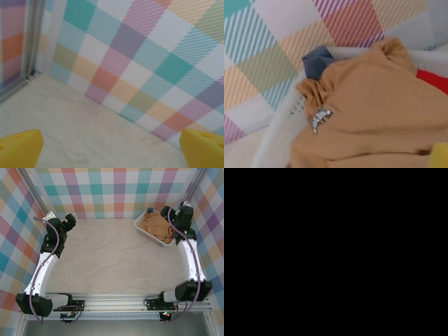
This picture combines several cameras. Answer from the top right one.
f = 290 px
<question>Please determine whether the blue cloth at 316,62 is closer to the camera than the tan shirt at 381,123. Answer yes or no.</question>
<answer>no</answer>
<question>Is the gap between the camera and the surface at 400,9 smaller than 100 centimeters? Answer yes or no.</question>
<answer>yes</answer>
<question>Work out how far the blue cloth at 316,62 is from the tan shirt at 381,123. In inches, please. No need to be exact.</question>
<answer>7 inches</answer>
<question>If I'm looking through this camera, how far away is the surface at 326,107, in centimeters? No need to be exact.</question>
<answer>43 centimeters</answer>
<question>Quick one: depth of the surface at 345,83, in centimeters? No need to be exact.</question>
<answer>43 centimeters</answer>
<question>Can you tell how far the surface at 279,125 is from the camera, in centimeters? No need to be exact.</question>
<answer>47 centimeters</answer>
